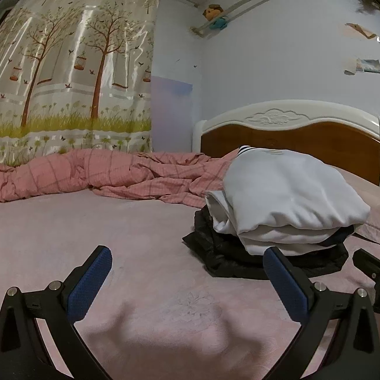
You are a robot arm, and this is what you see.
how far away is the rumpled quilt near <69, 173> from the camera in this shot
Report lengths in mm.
730 millimeters
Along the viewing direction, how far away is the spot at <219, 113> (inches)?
51.2 inches
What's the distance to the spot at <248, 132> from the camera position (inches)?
42.0 inches
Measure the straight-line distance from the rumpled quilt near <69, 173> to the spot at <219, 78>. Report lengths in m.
1.294 meters
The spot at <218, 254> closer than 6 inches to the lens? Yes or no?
no
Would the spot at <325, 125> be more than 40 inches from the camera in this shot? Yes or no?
no
